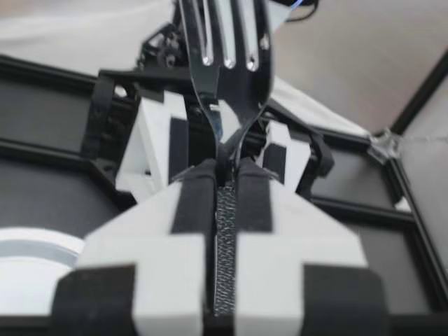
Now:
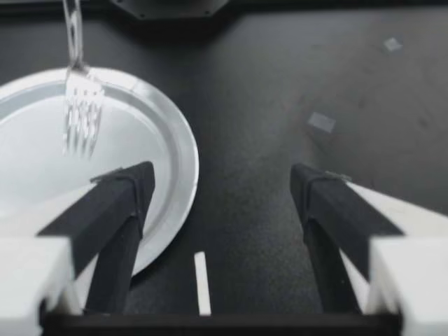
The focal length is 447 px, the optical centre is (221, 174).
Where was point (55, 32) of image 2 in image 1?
[34, 183]
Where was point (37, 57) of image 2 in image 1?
[10, 206]
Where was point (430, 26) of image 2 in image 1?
[372, 246]
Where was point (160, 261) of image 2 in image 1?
out of view
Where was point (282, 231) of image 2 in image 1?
out of view
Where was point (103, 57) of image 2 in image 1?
[76, 219]
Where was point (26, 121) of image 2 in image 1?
out of view
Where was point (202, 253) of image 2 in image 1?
out of view
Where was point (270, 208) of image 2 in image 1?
out of view
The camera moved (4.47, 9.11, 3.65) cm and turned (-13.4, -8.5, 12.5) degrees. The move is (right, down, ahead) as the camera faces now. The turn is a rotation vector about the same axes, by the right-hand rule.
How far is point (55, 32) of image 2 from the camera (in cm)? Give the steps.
Same point in image 1: (34, 183)
Lens distortion: small
Corrected for the turn = (34, 183) rotated by (13.4, 8.5, -12.5) degrees = (101, 112)
Shift in y = 112 - 32 = 80 px
Pixels from centre = 112 - 174 = -62 px
Depth = (focal length × move down - pixels from centre × move ahead) / shift = (447 × 9.11 - (-62) × 3.65) / 80 = (4072.17 - (-226.3)) / 80 = 4298.47 / 80 = 53.7 cm
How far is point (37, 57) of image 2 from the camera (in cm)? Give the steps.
Same point in image 1: (10, 206)
Lens distortion: small
Corrected for the turn = (10, 206) rotated by (13.4, 8.5, -12.5) degrees = (86, 138)
Shift in y = 138 - 57 = 81 px
Pixels from centre = 138 - 174 = -36 px
Depth = (focal length × move down - pixels from centre × move ahead) / shift = (447 × 9.11 - (-36) × 3.65) / 81 = (4072.17 - (-131.4)) / 81 = 4203.57 / 81 = 51.9 cm
